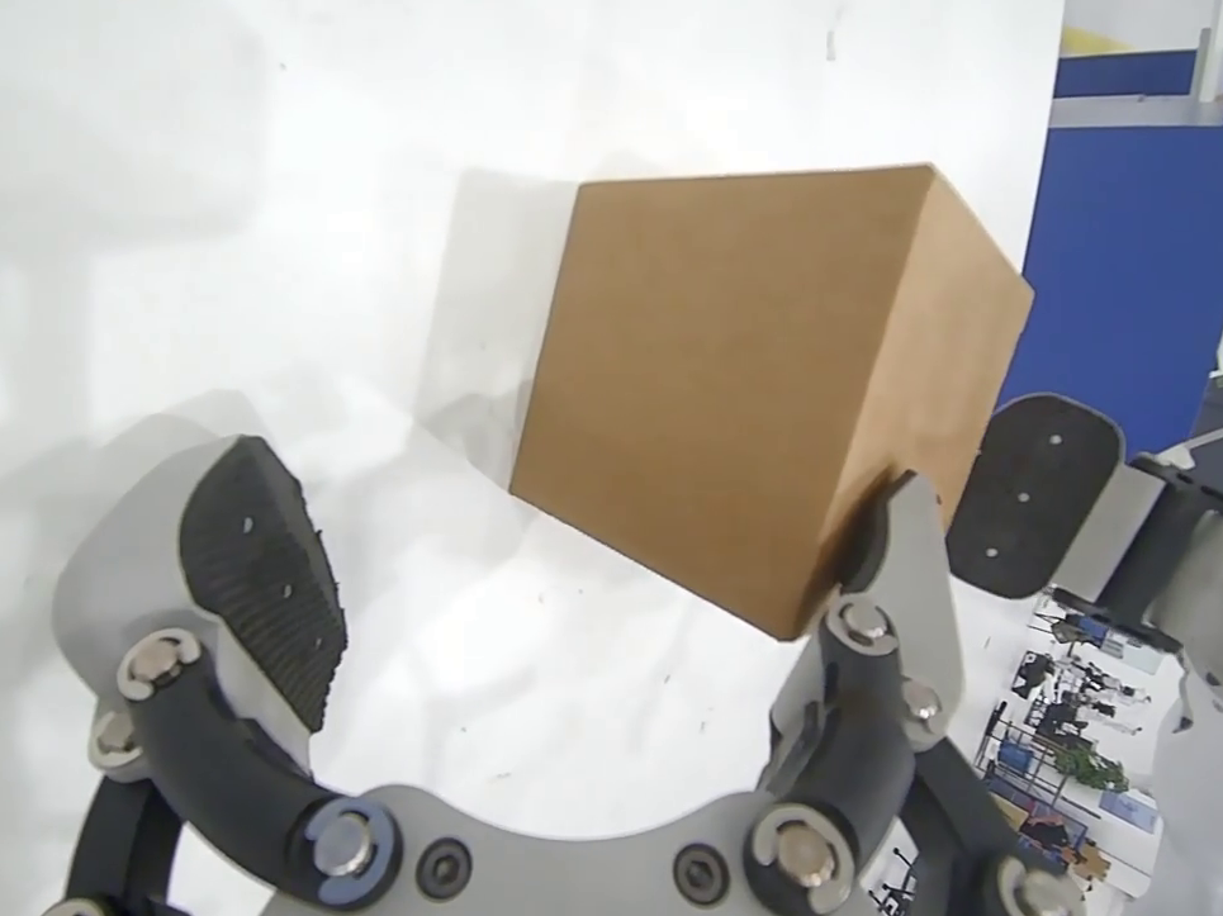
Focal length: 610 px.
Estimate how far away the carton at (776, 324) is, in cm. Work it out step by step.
True size ≈ 8.2 cm
Edge pixels: (681, 584), (833, 171)
Apparent size = √((833 - 681)² + (584 - 171)²) = 440 px
Depth = focal length × true size / apparent size = 610 × 8.2 / 440 = 11.4 cm
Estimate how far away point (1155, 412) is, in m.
0.806
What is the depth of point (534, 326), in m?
0.151
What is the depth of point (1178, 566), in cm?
16.0
